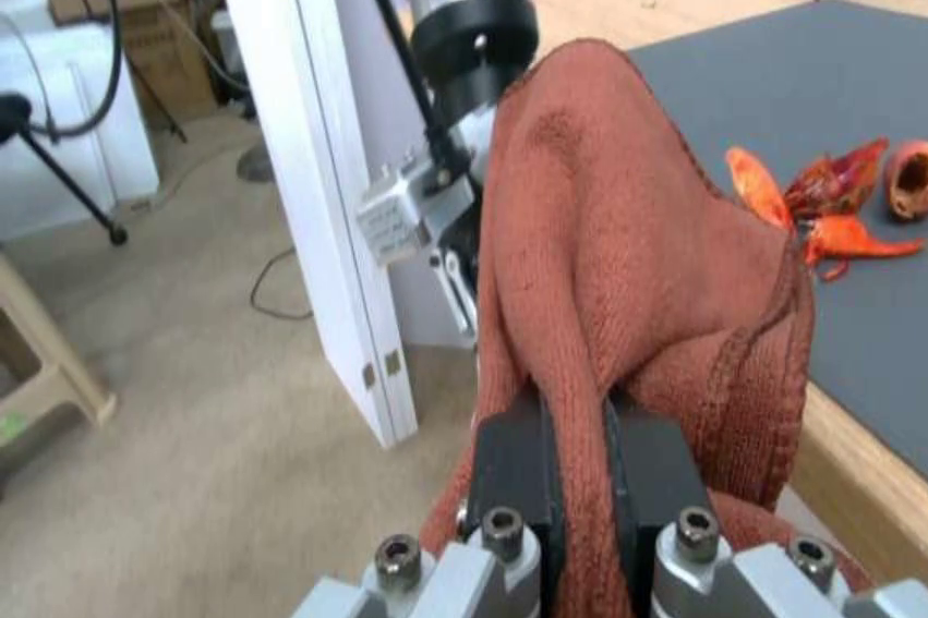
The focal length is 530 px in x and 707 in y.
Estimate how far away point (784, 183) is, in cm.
28.8
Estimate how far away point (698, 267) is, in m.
0.14
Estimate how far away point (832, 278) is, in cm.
22.8
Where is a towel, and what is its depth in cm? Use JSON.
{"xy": [630, 278], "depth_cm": 12.6}
